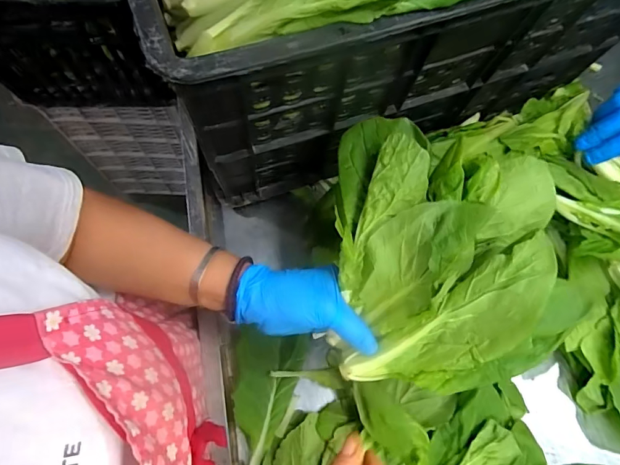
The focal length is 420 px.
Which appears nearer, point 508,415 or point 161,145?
point 508,415

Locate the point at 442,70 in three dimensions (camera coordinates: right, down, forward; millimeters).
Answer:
(122, -149, 385)

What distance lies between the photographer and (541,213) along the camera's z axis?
34.5cm

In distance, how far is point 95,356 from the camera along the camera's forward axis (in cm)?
23.8

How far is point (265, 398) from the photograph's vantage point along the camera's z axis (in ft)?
1.445

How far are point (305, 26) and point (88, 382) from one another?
0.242 m

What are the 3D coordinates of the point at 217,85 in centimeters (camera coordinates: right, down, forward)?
(-6.0, -9.6, 27.2)

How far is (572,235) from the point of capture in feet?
1.542

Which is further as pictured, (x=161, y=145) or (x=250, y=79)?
(x=161, y=145)

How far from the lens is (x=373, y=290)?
334 mm

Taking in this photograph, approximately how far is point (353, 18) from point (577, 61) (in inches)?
13.90

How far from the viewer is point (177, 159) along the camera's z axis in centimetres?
115.5

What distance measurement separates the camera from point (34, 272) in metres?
0.234

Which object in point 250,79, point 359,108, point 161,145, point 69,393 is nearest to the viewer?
point 69,393

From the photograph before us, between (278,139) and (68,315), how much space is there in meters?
0.234

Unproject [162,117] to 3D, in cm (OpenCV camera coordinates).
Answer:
(-33.8, -26.4, 95.9)

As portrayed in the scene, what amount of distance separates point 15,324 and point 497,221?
33.6 cm

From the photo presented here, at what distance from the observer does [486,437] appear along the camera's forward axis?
42.1 centimetres

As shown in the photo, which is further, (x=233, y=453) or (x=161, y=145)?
(x=161, y=145)

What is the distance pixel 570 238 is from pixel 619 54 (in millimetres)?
369

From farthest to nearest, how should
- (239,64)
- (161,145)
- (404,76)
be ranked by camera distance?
(161,145), (404,76), (239,64)

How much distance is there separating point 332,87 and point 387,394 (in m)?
0.289

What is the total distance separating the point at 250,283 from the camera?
1.132ft
